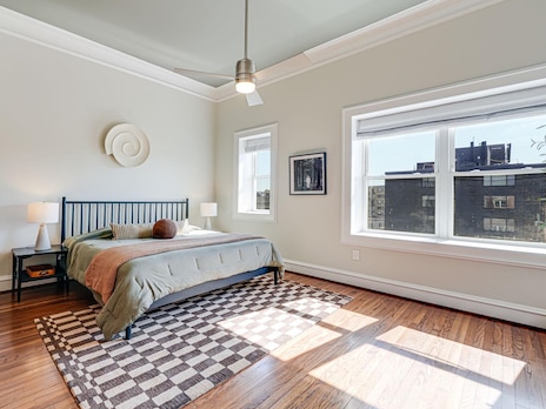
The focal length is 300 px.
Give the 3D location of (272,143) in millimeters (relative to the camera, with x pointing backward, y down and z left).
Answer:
(-4549, -936, 34)

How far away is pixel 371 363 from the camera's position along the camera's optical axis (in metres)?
2.13

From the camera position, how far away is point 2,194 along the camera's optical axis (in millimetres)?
3015

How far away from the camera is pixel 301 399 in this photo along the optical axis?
174 cm

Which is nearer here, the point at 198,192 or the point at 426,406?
the point at 426,406

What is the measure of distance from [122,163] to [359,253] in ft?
11.2

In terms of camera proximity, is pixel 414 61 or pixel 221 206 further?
pixel 221 206

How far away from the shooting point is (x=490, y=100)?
3.00m

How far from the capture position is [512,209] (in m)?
3.05

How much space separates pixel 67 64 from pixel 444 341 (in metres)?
4.94

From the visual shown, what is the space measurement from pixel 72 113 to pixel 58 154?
1.85 feet

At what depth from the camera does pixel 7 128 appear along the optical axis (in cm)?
303

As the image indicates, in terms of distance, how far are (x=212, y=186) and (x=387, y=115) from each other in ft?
10.4

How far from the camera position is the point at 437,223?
3409 mm

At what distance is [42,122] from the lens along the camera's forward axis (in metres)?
3.28

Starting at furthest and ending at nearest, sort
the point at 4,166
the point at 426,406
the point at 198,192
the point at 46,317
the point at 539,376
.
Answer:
the point at 198,192 → the point at 4,166 → the point at 46,317 → the point at 539,376 → the point at 426,406

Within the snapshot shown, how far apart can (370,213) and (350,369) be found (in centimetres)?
223

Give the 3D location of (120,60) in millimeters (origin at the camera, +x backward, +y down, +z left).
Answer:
(-3900, -2014, 2139)

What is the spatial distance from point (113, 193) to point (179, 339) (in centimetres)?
257

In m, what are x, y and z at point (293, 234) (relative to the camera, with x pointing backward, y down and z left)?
(-4.38, 0.43, -0.27)

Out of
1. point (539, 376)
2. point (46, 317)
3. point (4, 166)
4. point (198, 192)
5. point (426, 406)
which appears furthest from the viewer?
point (198, 192)

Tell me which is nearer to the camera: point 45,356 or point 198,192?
point 45,356

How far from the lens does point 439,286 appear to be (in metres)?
3.27
